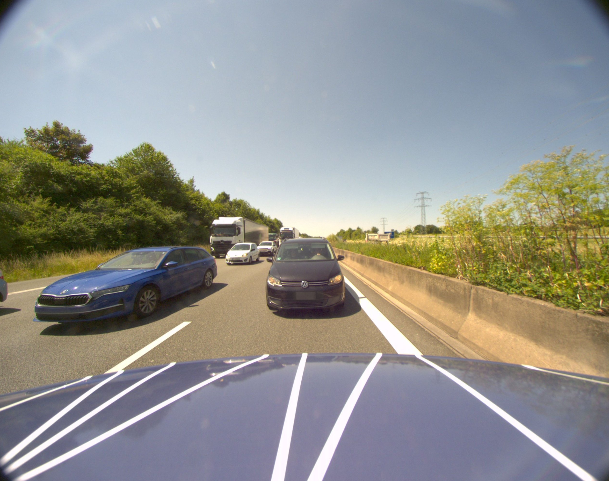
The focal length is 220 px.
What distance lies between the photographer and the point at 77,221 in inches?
643

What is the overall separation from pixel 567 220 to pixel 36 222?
2386 centimetres

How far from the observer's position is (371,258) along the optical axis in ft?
30.3

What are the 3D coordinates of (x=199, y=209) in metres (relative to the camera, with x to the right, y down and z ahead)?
(-16.99, -4.94, 35.76)

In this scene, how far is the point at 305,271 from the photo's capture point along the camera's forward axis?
4.94 meters

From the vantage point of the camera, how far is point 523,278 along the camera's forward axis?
2.88 m

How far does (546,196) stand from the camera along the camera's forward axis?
2664mm

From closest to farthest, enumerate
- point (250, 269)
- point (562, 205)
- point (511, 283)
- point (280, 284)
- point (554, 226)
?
point (554, 226) → point (562, 205) → point (511, 283) → point (280, 284) → point (250, 269)

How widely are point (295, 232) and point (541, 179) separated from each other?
38.4 metres

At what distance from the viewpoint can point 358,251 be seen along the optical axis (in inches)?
450

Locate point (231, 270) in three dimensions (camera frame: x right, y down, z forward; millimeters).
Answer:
(-4283, 1762, 12854)

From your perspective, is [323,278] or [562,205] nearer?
[562,205]

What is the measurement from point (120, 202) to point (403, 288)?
2691cm

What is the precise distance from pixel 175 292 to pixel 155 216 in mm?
23122

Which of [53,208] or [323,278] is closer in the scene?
[323,278]

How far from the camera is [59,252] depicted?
14838mm

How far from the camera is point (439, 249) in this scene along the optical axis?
17.7 ft

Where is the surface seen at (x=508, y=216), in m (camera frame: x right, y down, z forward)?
(2.63, -0.30, 2.84)

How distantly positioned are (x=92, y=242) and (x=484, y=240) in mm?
24438

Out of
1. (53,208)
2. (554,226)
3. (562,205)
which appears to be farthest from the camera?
(53,208)

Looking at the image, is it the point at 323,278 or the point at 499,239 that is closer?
the point at 499,239

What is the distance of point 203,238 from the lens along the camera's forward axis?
3351cm

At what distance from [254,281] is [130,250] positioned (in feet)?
59.7
